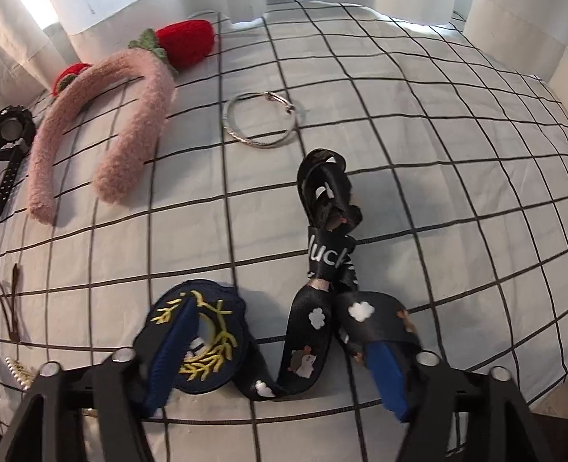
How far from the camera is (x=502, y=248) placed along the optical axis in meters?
0.122

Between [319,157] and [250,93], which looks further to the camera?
[250,93]

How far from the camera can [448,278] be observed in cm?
12.0

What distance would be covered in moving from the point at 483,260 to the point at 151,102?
217mm

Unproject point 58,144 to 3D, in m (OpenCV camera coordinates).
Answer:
(-0.209, -0.083, 0.181)

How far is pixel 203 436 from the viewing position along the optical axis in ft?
0.326

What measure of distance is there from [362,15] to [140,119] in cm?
25.2

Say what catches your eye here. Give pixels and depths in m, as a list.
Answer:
- black printed lanyard (328,273): 0.110 m

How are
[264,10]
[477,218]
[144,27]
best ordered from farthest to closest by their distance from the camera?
[264,10]
[144,27]
[477,218]

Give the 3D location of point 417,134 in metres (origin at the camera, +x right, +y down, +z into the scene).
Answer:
(0.086, -0.062, 0.153)

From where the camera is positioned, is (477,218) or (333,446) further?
(477,218)

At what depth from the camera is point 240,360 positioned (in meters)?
0.100

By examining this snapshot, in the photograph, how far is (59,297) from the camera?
0.130 m

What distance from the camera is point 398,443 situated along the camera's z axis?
0.090 meters

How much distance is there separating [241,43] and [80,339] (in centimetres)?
26.2

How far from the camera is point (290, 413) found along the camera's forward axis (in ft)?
0.338

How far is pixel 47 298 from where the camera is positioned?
13.0 centimetres

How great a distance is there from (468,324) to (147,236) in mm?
178
